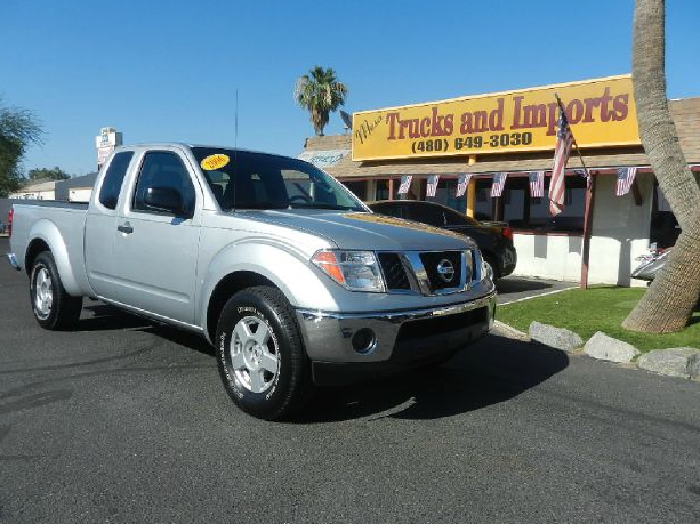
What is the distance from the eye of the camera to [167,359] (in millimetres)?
5184

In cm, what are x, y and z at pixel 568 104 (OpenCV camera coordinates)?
(467, -337, 1264)

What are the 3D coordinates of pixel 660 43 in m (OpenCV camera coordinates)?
(3.86, -2.71, 7.34)

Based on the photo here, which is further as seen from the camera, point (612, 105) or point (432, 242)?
point (612, 105)

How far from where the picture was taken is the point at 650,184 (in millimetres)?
11917

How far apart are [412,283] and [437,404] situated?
1.07 metres

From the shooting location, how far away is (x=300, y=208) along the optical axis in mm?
4731

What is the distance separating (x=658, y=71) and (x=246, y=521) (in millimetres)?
7328

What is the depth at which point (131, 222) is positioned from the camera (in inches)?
193

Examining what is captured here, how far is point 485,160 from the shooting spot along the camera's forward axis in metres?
14.3

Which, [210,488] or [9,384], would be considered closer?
[210,488]

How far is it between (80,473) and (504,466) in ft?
7.28

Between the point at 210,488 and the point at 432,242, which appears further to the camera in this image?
the point at 432,242

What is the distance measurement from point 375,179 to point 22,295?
34.2 ft

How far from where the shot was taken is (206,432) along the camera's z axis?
358cm

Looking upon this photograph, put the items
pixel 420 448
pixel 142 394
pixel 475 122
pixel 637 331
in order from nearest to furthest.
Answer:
pixel 420 448
pixel 142 394
pixel 637 331
pixel 475 122

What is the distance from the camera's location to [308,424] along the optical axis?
12.3ft

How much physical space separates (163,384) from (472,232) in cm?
655

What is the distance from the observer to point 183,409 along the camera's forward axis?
156 inches

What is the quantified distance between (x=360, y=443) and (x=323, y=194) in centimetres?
237

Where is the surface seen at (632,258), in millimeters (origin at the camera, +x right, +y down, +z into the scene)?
(5743, -70, 12008)

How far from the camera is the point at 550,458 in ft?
11.0

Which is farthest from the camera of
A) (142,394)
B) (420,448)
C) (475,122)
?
(475,122)
